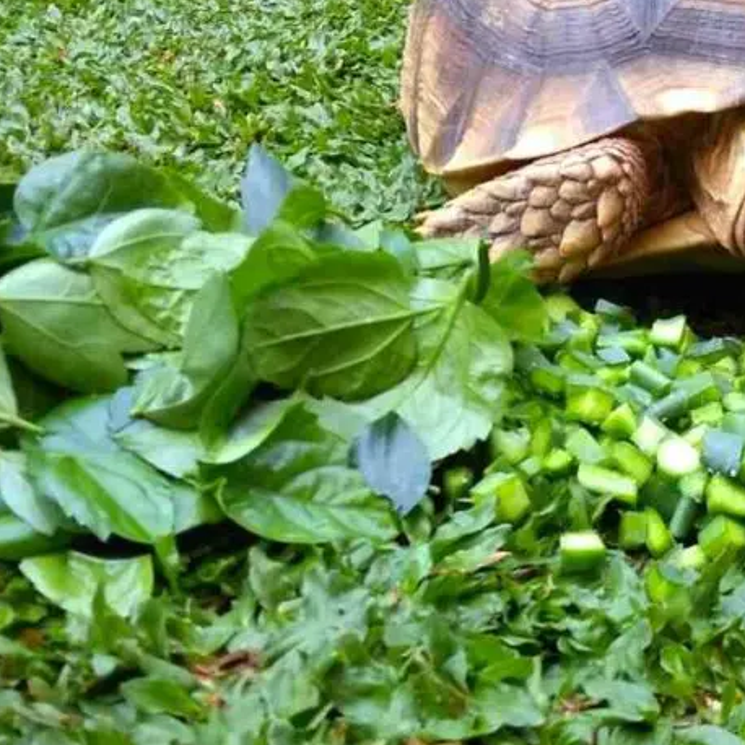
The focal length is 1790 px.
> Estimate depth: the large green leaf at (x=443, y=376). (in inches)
About 35.8 in.
